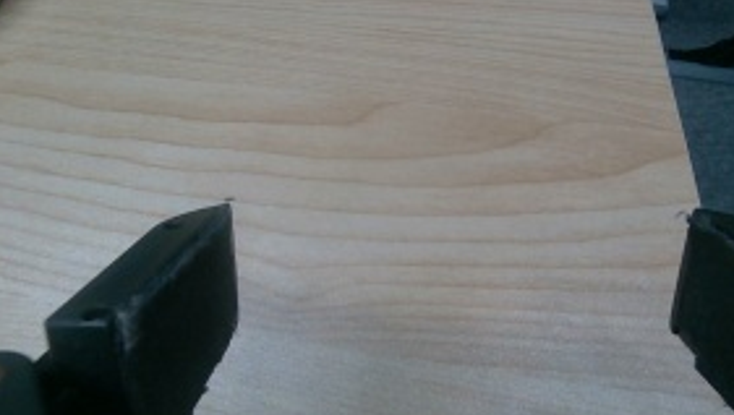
Compute the depth of the spot at pixel column 246, row 43 in camera coordinates. I need it in mm. -> 210
What's the depth of the spot at pixel column 374, row 387 in this frame in mm? -> 124
what depth is the spot at pixel column 335, row 309 at
I need it in mm. -> 137
Could you estimate how far the spot at pixel column 343, row 92 is from the camera in mm? -> 191
does the spot at pixel column 144, row 134 exceed 300 mm in distance from the camera -> no
